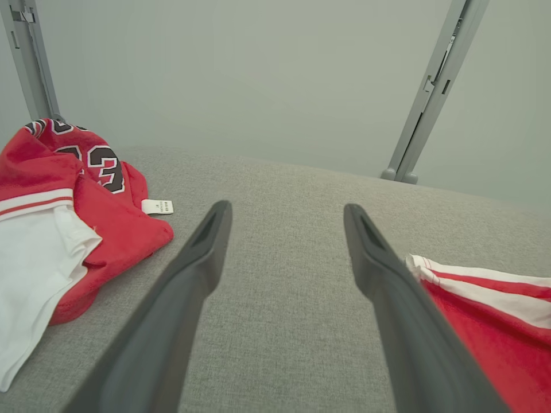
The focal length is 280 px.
Depth-wise, of the surface at column 263, row 27 and the surface at column 165, row 121, the nearer is the surface at column 263, row 27.
In camera coordinates, the surface at column 328, row 245 has a depth of 29.2 centimeters.
The range from the camera to the surface at column 294, row 134 is 77.3 centimeters.
